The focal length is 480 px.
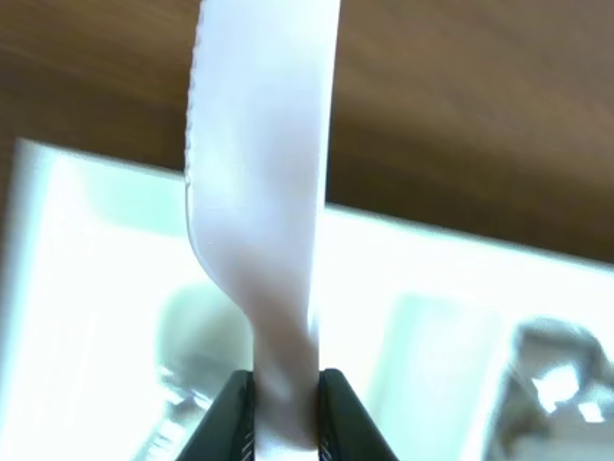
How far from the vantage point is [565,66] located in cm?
22.9

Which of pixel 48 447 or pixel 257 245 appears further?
pixel 48 447

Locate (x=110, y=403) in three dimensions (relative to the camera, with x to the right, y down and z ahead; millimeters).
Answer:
(-83, 72, 195)

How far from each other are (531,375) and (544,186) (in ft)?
0.313

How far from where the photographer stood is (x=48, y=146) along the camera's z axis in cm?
17.4

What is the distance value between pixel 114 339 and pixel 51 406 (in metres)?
0.035

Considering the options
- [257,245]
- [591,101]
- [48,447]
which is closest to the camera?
[257,245]

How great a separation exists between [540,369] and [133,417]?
197mm

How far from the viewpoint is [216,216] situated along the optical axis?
8.4cm

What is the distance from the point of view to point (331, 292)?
0.690 ft

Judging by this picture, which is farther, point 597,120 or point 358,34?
point 597,120

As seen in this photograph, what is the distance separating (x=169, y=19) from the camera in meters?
0.178

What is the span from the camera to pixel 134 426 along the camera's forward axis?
0.656 feet

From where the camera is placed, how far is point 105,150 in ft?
0.590

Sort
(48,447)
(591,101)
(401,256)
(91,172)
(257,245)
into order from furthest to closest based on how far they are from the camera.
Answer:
(591,101)
(48,447)
(401,256)
(91,172)
(257,245)

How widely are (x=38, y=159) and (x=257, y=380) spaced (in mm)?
131

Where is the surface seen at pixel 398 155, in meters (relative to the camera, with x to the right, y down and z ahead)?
(0.041, -0.034, 0.213)

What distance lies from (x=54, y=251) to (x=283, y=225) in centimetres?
8.8

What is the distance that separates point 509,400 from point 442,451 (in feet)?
0.227

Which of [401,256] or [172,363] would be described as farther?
[172,363]

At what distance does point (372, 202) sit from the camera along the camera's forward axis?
0.214 m

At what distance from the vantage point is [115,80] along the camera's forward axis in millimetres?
176

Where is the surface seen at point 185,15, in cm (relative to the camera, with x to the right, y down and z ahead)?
(-4.7, -8.3, 17.9)
